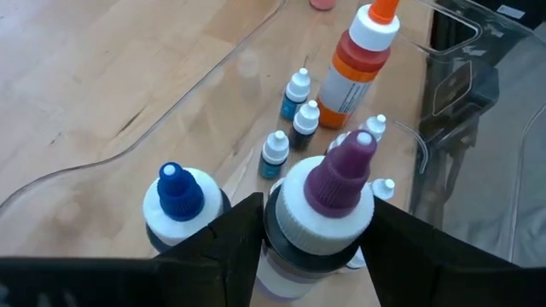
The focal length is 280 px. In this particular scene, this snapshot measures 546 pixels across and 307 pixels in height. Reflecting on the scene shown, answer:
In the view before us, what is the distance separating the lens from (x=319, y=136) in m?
0.235

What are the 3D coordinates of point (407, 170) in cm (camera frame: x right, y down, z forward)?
(11.2, 1.2, 23.4)

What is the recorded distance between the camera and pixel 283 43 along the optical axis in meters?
0.282

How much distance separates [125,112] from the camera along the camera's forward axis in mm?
215

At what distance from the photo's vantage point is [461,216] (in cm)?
21.5

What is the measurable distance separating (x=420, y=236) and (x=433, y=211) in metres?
0.176

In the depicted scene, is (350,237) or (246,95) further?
(246,95)

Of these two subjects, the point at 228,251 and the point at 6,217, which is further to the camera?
the point at 6,217

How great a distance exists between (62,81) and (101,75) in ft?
0.091

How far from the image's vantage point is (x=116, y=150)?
0.652 feet

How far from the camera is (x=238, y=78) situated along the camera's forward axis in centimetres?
25.0

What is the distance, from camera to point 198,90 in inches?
9.29

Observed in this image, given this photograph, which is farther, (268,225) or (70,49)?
(70,49)

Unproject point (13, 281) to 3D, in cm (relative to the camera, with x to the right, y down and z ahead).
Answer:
(-3.3, 1.6, 3.5)

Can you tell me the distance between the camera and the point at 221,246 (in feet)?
0.208

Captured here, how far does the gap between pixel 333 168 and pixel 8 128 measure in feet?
0.789

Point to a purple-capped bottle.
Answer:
(328, 184)

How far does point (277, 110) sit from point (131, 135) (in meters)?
0.117
